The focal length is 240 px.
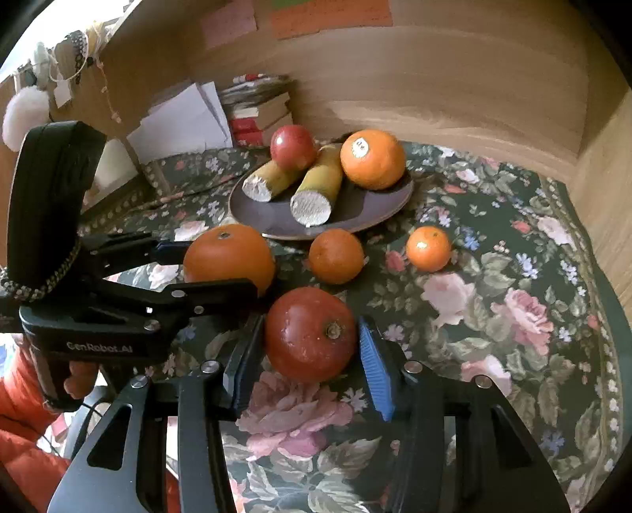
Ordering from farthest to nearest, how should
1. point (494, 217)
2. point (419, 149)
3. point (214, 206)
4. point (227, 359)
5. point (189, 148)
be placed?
1. point (189, 148)
2. point (419, 149)
3. point (214, 206)
4. point (494, 217)
5. point (227, 359)

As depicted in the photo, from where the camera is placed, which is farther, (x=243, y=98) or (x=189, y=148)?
(x=189, y=148)

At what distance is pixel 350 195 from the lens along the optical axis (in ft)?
0.793

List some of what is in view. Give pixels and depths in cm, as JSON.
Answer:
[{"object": "tomato", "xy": [310, 334], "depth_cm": 9.9}, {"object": "cloth", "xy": [494, 276], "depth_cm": 15.1}]

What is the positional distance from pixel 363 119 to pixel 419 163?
134 mm

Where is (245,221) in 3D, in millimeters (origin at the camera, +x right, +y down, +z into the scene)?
(-61, -38, 223)

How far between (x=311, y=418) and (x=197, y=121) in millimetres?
446

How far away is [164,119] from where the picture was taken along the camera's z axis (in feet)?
1.114

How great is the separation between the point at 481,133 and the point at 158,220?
0.478 metres

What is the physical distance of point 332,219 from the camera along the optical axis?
0.709ft

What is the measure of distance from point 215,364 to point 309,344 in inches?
1.56

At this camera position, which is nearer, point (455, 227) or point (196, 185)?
point (455, 227)

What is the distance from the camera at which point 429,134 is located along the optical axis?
0.312m

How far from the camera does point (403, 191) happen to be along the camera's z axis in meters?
0.211

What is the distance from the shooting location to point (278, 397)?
11.9 centimetres

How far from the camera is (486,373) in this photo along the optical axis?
0.320 feet

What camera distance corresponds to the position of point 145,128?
1.156 ft

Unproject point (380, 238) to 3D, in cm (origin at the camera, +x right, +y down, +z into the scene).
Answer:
(5.8, -1.9, 19.6)
